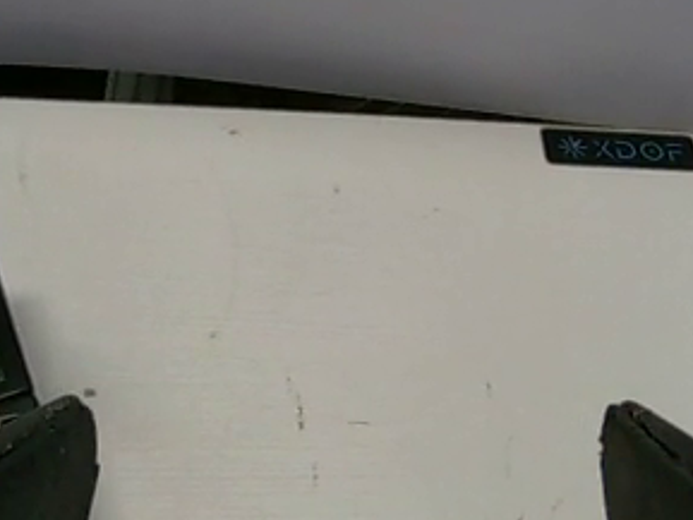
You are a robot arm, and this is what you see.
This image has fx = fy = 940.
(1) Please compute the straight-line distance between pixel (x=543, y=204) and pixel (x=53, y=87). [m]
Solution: 0.343 metres
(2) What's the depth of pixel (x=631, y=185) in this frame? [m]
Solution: 0.621 metres
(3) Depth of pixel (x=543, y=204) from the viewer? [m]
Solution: 0.604 metres
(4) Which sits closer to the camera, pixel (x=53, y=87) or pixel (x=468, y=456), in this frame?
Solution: pixel (x=468, y=456)
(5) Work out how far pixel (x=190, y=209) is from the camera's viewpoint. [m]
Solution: 0.581 metres
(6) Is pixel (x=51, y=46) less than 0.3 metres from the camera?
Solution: no
